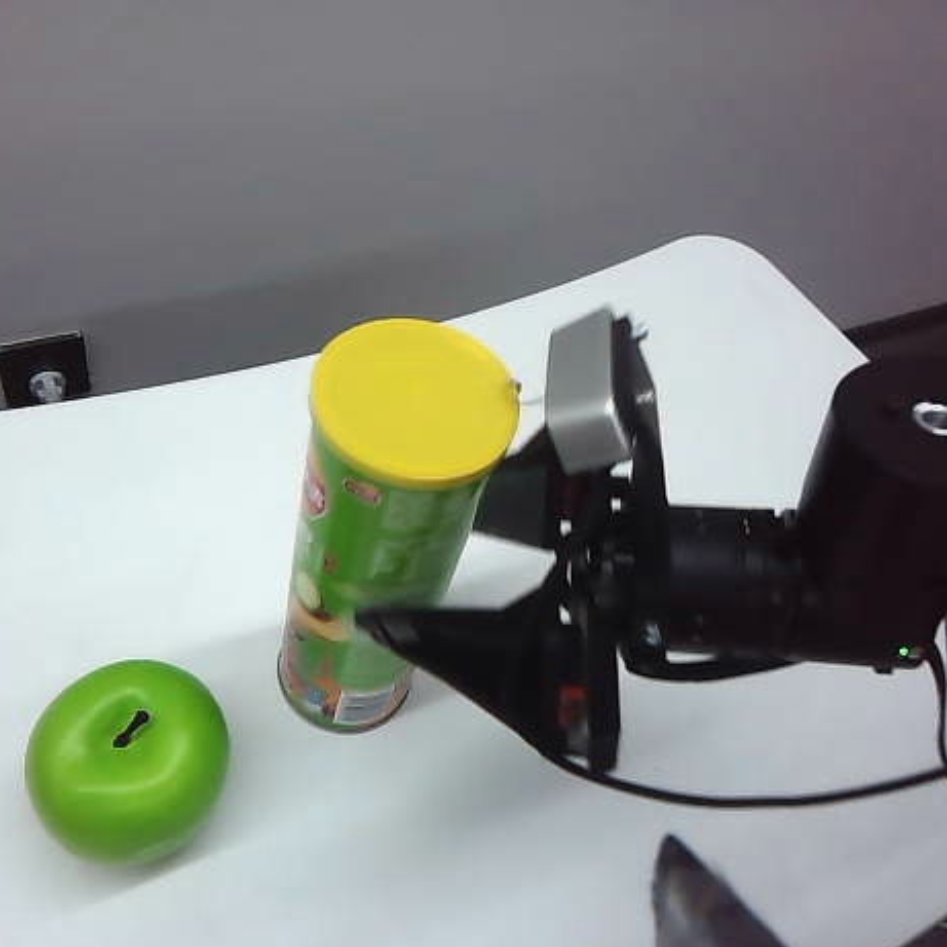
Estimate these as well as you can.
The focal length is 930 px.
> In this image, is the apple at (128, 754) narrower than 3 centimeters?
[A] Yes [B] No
[B] No
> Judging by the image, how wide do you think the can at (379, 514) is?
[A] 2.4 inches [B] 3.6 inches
[A] 2.4 inches
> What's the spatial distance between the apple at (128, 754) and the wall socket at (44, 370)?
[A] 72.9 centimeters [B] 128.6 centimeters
[A] 72.9 centimeters
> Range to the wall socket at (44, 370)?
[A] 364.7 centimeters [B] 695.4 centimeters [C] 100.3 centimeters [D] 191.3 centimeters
[C] 100.3 centimeters
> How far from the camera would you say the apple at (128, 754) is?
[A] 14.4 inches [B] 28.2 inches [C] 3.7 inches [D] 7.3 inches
[A] 14.4 inches
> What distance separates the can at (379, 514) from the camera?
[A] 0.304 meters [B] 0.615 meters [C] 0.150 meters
[A] 0.304 meters
